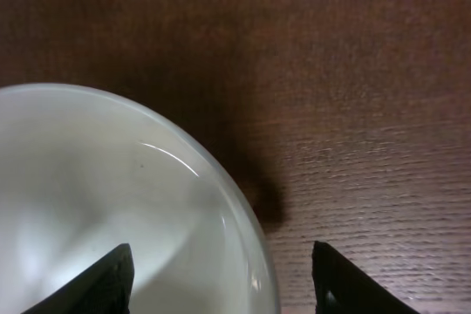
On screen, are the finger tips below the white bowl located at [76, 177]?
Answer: Yes.
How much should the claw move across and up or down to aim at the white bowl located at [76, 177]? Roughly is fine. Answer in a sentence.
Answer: Aiming the tool tip at the white bowl located at [76, 177] without moving forward requires 2 inches left and 1 inch up.
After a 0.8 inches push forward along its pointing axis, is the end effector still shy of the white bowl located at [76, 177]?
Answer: yes
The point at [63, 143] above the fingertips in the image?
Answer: Yes.
